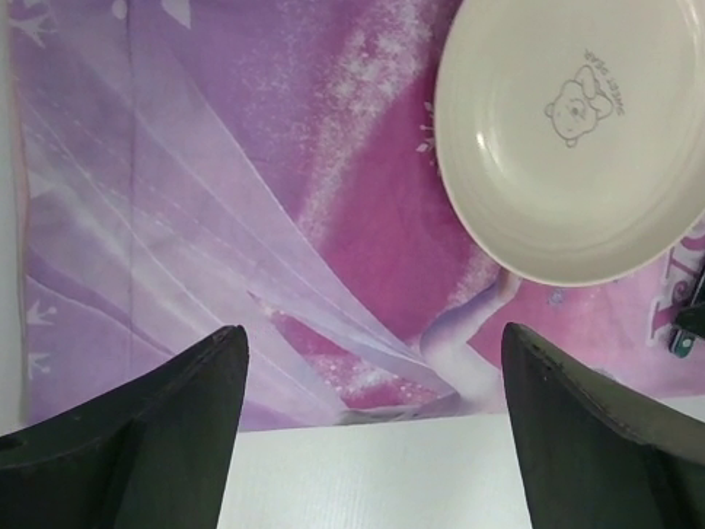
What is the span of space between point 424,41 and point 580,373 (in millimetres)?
213

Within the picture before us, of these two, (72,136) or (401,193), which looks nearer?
(72,136)

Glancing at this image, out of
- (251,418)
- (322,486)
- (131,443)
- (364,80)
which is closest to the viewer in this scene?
(131,443)

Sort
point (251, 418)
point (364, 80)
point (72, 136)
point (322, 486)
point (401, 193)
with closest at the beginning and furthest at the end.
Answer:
point (72, 136)
point (364, 80)
point (401, 193)
point (251, 418)
point (322, 486)

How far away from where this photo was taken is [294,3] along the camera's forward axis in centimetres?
25.4

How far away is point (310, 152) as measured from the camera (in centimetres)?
27.9

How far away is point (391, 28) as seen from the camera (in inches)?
10.56

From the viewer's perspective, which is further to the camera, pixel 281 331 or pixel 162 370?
pixel 281 331

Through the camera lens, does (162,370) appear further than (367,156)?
No

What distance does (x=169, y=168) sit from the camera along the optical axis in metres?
0.263

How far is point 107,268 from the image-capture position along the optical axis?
0.270 m

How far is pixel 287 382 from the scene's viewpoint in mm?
318

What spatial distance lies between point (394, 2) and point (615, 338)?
26.1 centimetres

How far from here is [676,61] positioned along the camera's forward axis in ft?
1.031

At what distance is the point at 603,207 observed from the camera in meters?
0.335

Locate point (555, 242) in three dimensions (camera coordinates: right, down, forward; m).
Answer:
(0.119, -0.013, 0.331)

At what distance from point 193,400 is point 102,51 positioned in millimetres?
190

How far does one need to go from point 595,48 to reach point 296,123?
166mm

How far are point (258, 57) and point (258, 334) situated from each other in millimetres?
138

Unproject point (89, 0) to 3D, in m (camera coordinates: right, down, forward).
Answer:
(-0.107, -0.107, 0.232)

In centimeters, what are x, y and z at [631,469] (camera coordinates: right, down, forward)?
(3.6, 2.7, 7.2)

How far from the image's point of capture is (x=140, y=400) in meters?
0.095
